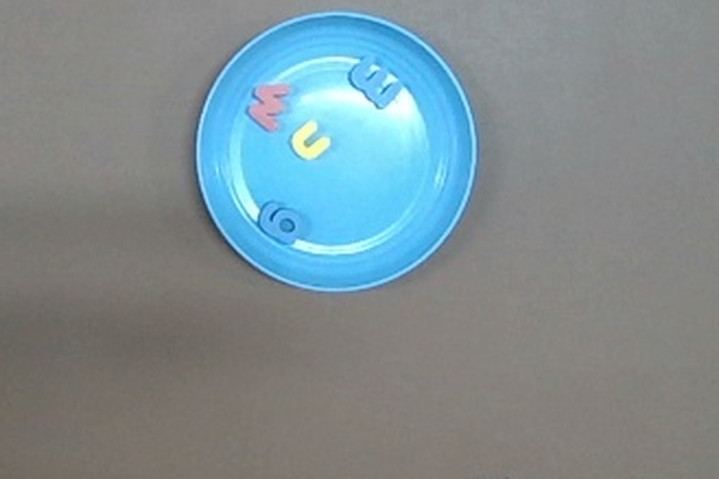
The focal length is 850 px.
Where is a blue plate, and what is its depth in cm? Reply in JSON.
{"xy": [405, 202], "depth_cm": 61.8}
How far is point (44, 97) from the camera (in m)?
0.62
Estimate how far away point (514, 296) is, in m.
0.63
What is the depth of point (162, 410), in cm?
64.0
